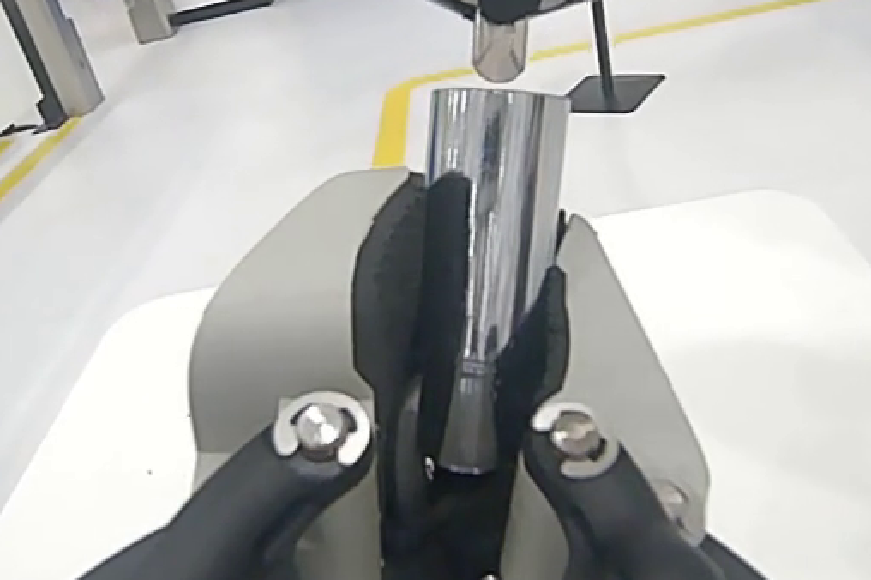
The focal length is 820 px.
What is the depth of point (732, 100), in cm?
238.5
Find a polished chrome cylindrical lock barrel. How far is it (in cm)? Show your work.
Location: (496, 175)
Edges: (469, 476), (500, 87)
Apparent size = √((500 − 469)² + (476 − 87)²) = 390 px
Physical size ≈ 5.2 cm
Depth = focal length × physical size / apparent size = 820 × 5.2 / 390 = 10.9 cm
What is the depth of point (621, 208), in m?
2.018
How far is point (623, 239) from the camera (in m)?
0.650
